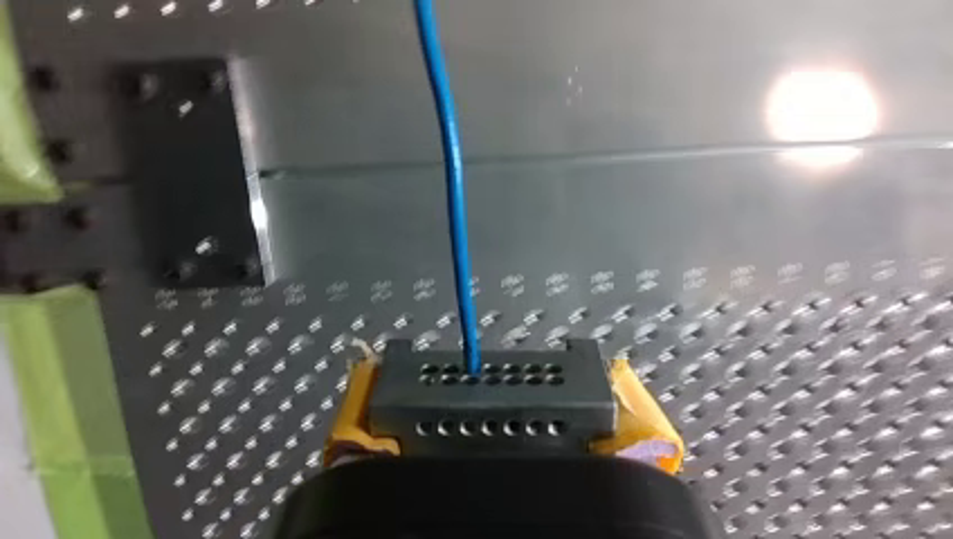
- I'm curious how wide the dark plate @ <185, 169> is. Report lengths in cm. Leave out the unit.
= 5.3
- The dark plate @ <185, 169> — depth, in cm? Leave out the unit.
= 29.4
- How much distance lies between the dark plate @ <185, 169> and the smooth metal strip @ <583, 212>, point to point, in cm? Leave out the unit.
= 17.3
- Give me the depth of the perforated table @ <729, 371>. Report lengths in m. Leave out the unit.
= 0.309
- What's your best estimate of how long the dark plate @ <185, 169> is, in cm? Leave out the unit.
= 9.6
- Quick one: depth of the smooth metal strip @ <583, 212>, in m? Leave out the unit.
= 0.292
